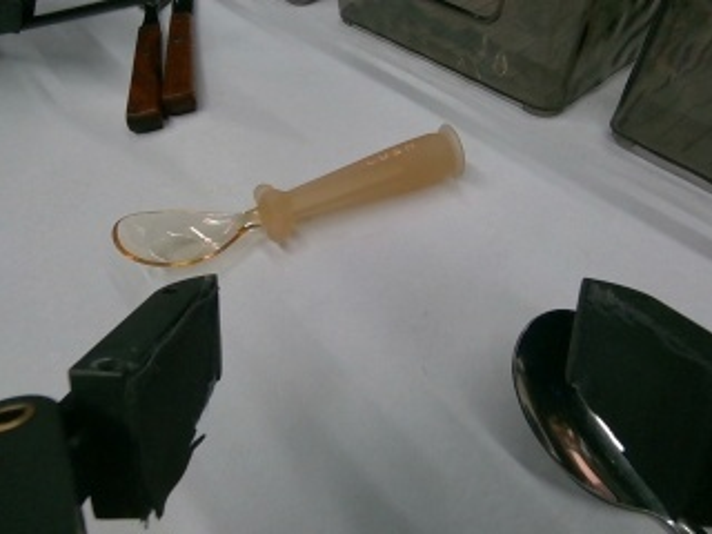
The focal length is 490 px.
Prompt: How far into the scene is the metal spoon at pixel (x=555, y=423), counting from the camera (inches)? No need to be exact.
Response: 4 inches

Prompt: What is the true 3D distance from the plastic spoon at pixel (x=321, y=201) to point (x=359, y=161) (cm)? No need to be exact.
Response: 2 centimetres

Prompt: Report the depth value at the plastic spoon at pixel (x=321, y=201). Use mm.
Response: 178 millimetres

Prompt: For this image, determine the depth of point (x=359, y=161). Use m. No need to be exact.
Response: 0.18 metres

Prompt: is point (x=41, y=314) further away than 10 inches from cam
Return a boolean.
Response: False

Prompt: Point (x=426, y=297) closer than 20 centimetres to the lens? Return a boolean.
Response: True

